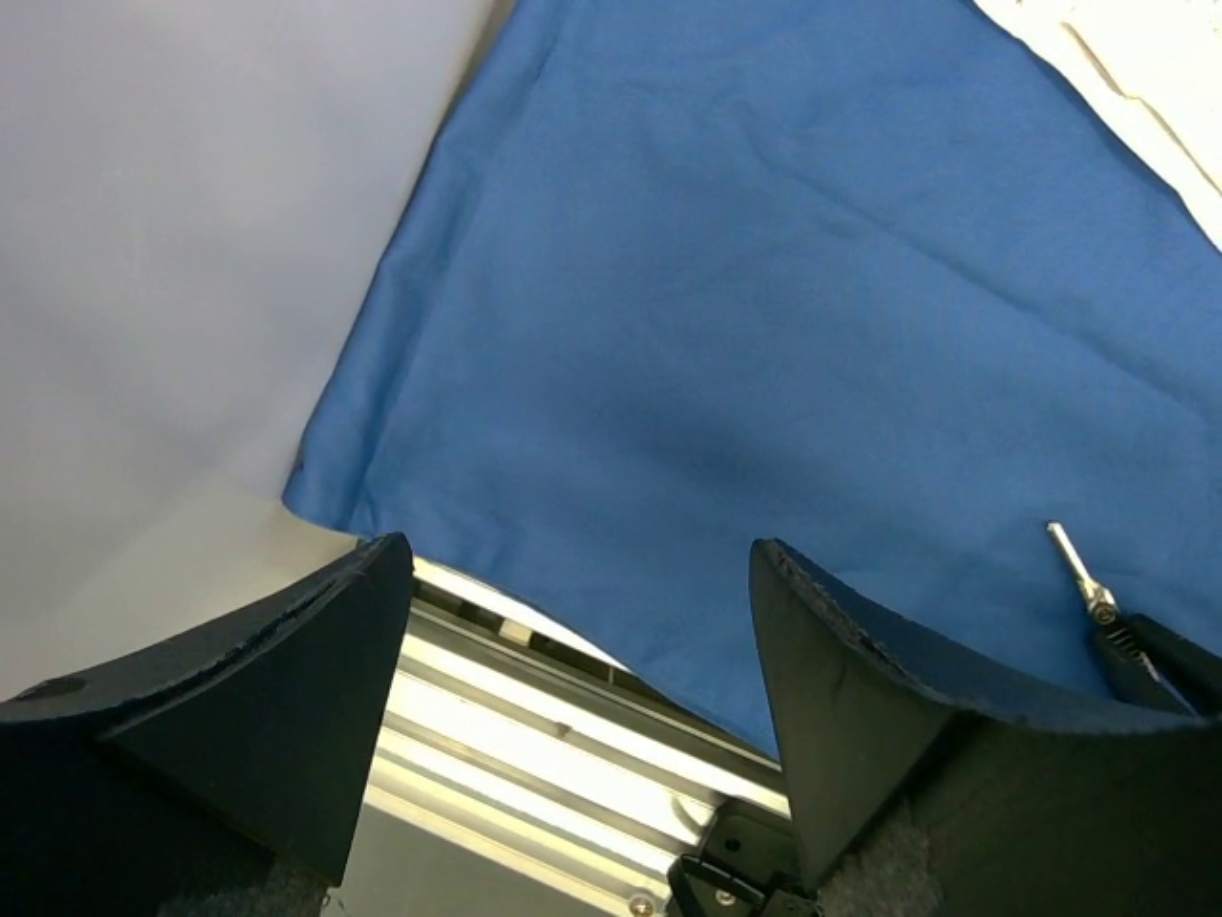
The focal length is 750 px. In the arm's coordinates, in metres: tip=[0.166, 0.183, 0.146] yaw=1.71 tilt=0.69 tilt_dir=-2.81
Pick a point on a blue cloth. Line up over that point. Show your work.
Blue cloth: at (812, 276)
Going straight down, the gripper lands at: (654, 442)
Gap right in the picture ≈ 0.052 m
Gap up in the picture ≈ 0.058 m
Picture right, in the arm's axes = (cos(yaw), sin(yaw)) = (cos(1.71), sin(1.71)) = (-0.139, 0.990)
Picture up, in the arm's axes = (-sin(yaw), cos(yaw)) = (-0.990, -0.139)
Move = gap right * picture right + gap up * picture up = 0.052 * (-0.139, 0.990) + 0.058 * (-0.990, -0.139) = (-0.065, 0.043) m
Target = tip + move = (0.166, 0.183) + (-0.065, 0.043) = (0.101, 0.226) m
Length of the move = sqrt((-0.065)^2 + 0.043^2) = 0.078 m
Lined up to begin with (within 0.02 m)? 0.078 >= 0.02, so no
